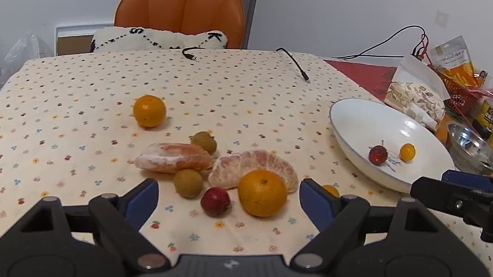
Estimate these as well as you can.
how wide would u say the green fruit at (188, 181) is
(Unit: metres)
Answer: Around 0.025 m
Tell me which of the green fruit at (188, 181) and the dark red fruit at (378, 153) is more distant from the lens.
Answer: The dark red fruit
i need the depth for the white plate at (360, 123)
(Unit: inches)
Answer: Around 14.8 in
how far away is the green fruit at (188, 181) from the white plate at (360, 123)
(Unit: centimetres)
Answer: Around 28.2 cm
